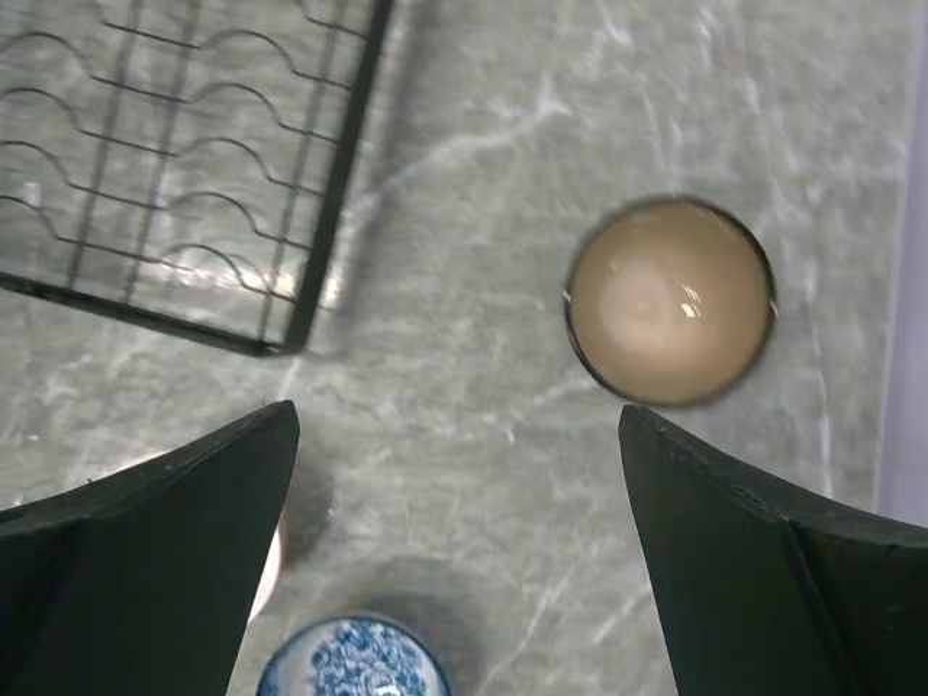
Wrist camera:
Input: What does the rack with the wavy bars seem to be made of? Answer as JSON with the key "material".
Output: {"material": "metal"}
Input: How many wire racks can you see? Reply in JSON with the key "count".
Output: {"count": 1}
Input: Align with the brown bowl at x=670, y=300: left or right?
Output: right
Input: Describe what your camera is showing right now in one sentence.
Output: Two dark gripper fingers reach over a grey marbled surface that holds a black wire rack, a round brown dish, a blue-and-white patterned dish and a pale object partly hidden behind the left finger.
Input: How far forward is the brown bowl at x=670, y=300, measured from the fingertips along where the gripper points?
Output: 17.5 centimetres
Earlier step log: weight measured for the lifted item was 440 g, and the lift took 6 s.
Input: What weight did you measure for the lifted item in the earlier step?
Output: 440 g
